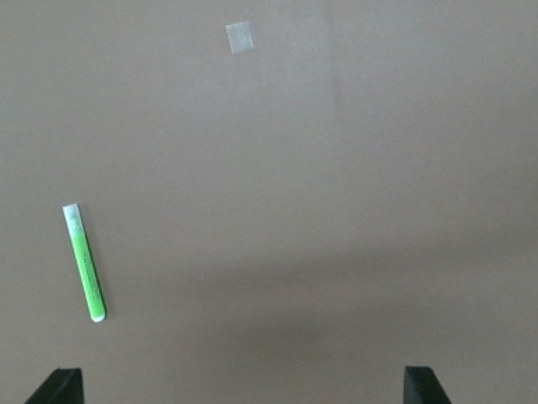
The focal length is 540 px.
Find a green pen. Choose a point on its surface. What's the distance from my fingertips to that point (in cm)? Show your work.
Where the fingertips would meet: pixel (245, 378), depth ~ 16.4 cm
Green pen: pixel (71, 210), depth ~ 58.8 cm
Forward = object depth - fingertip depth = 58.8 - 16.4 = 42.4 cm
Right of the fingertips ~ -21.6 cm
Down from the fingertips ~ -2.2 cm
Distance = sqrt(forward**2 + right**2 + down**2) = sqrt(42.4**2 + (-21.6)**2 + (-2.2)**2) = 47.6 cm
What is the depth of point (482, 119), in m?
0.563
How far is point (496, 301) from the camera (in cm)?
57.6
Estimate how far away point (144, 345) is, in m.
0.599
